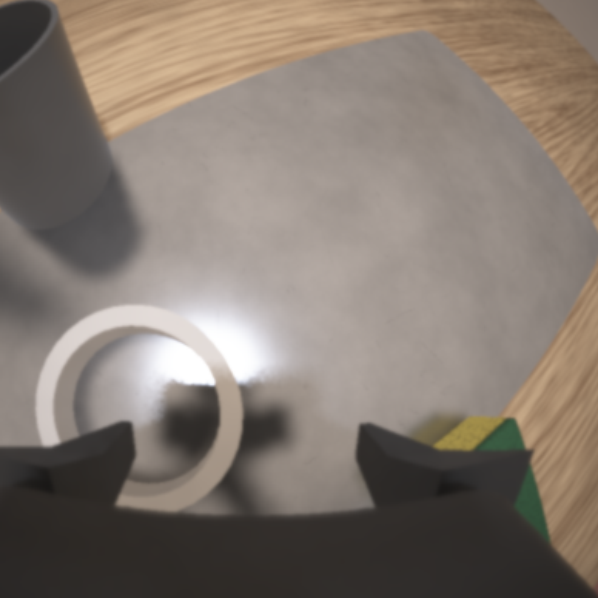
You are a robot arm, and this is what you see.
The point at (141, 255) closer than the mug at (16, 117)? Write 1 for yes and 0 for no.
0
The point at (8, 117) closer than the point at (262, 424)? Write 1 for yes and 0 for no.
1
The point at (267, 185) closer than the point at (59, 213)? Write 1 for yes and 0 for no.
0
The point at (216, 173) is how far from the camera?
Maybe 19.5 cm.
